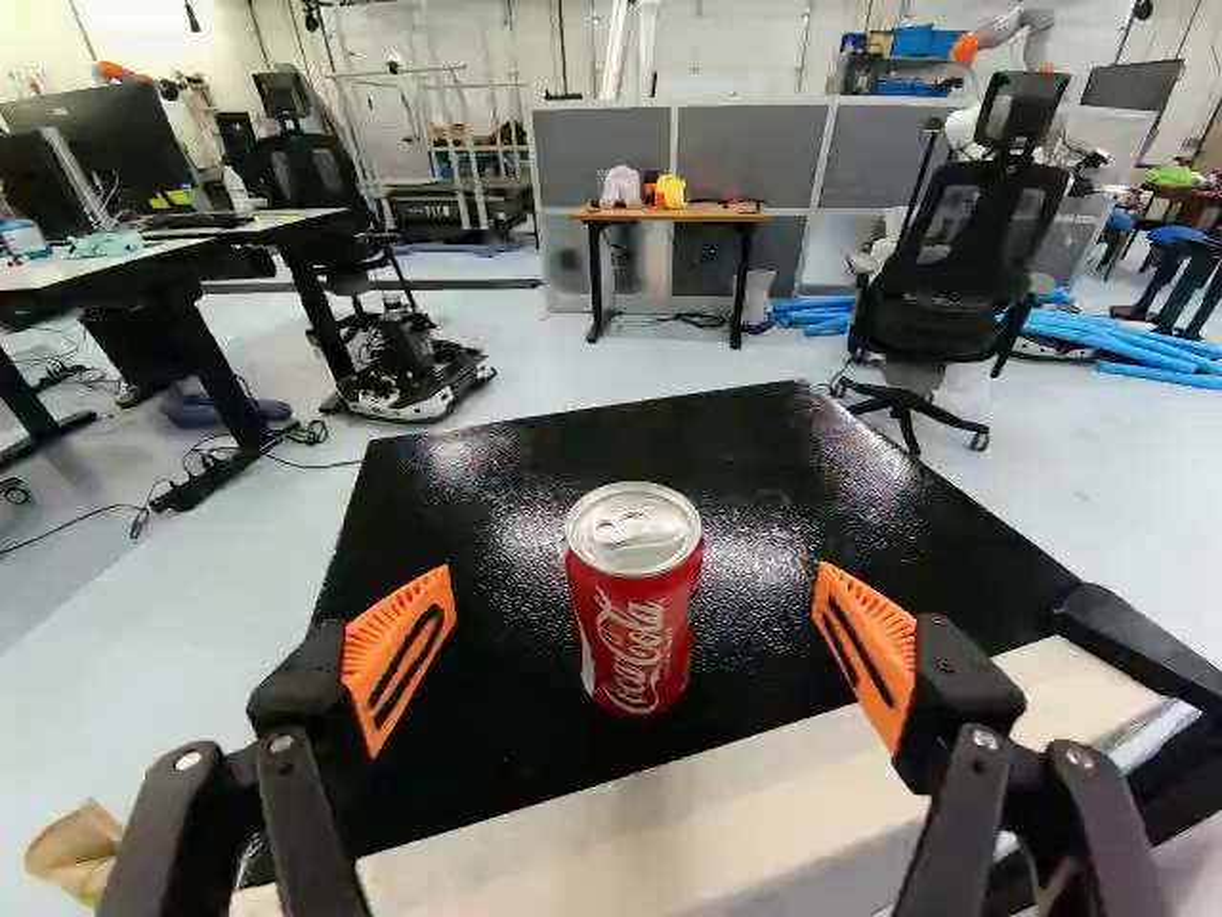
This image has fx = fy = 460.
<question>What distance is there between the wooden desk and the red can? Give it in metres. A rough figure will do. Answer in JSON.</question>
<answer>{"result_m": 2.5}</answer>
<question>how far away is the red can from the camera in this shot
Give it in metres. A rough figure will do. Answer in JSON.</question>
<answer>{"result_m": 0.2}</answer>
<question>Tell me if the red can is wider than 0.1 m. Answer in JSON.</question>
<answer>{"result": false}</answer>
